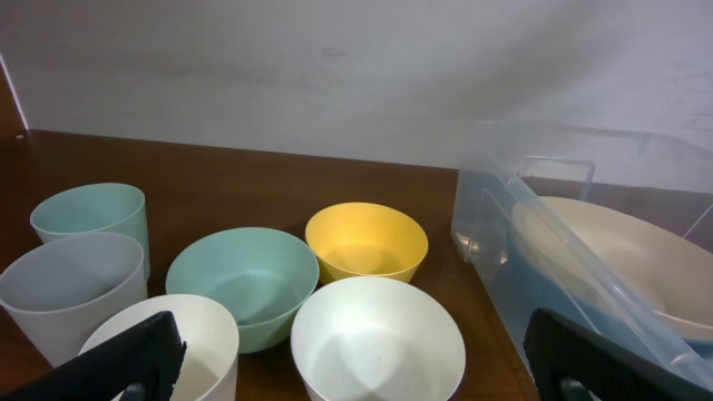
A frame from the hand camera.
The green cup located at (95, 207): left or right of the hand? left
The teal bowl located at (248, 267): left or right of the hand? left
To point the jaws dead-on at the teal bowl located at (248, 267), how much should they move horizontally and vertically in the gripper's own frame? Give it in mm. 105mm left; 139mm down
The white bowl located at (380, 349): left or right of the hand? right
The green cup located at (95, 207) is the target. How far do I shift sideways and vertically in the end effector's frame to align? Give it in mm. 226mm left; 69mm down
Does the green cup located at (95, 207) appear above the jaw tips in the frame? yes
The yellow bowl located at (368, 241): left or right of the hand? right
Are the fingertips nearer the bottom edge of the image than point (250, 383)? no
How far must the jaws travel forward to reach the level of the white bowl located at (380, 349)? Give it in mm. 135mm
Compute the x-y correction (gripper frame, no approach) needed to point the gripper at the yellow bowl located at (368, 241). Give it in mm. 12mm right; 148mm down
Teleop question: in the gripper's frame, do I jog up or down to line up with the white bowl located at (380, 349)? down
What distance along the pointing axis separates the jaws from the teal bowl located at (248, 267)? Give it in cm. 21.4cm
